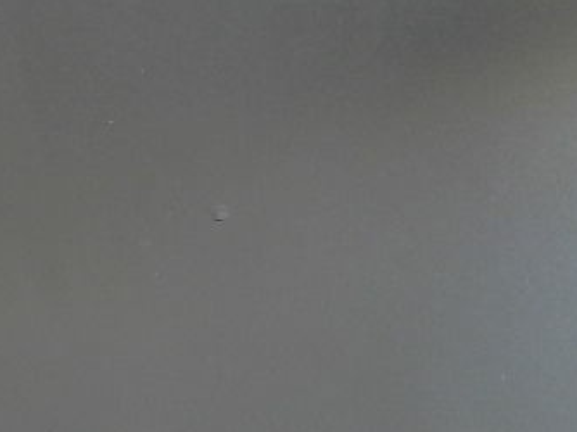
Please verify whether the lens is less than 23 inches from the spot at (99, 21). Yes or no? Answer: Yes
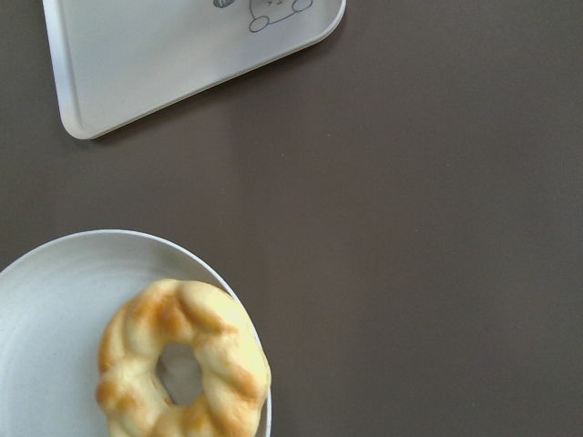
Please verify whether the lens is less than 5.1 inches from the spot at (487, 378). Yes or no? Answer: No
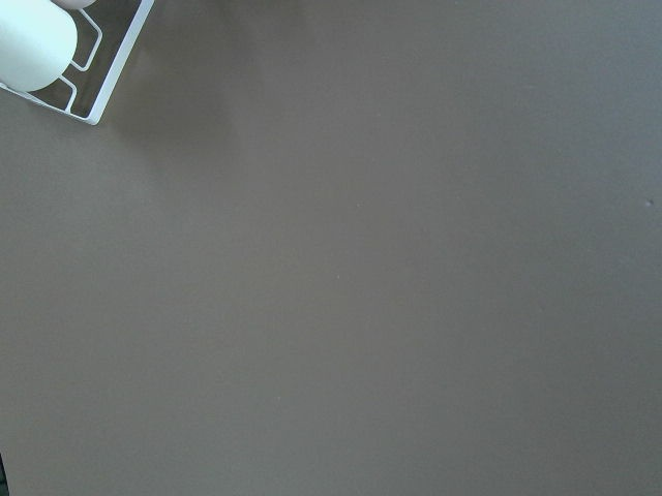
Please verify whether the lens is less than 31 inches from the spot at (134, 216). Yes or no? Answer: Yes
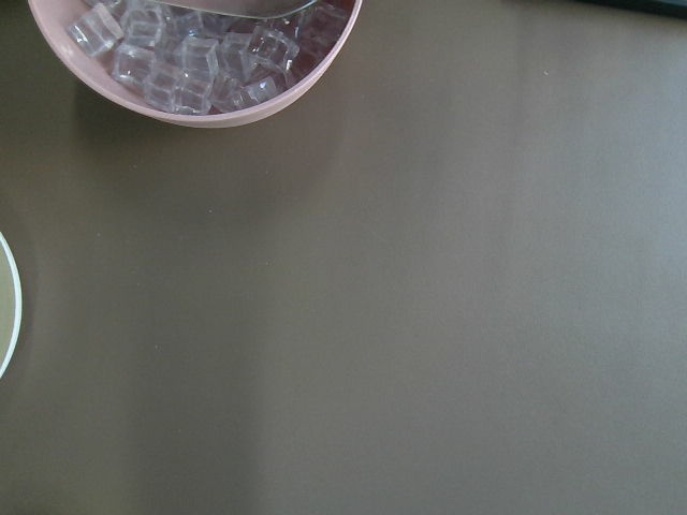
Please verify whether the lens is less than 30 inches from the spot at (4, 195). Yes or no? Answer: Yes
